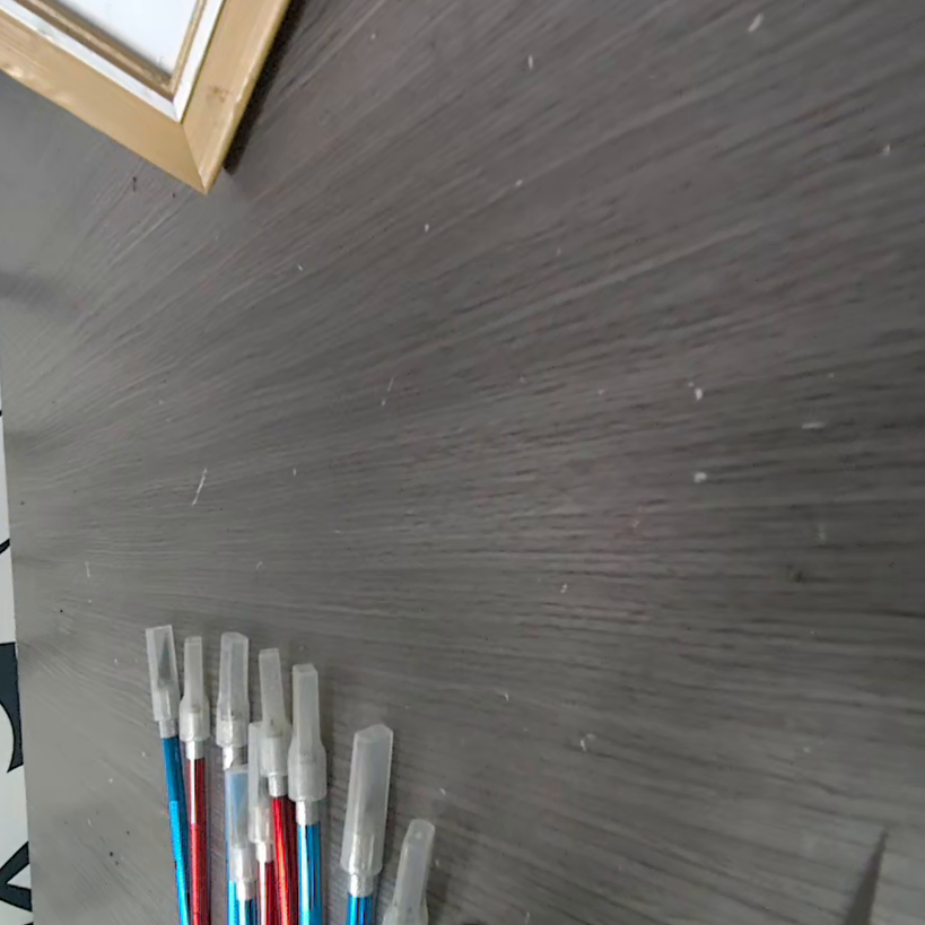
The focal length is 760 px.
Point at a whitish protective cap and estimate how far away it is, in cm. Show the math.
Position in the image: (374, 741)
Edge pixels: (358, 894), (373, 725)
Span in the image = √((373 − 358)² + (894 − 725)²) = 170 px
True span ≈ 4.9 cm
Distance from the camera = focal length × true span / span in the image = 760 × 4.9 / 170 = 21.9 cm
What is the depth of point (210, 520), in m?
0.327
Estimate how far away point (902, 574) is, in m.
0.116
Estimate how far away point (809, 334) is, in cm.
12.4
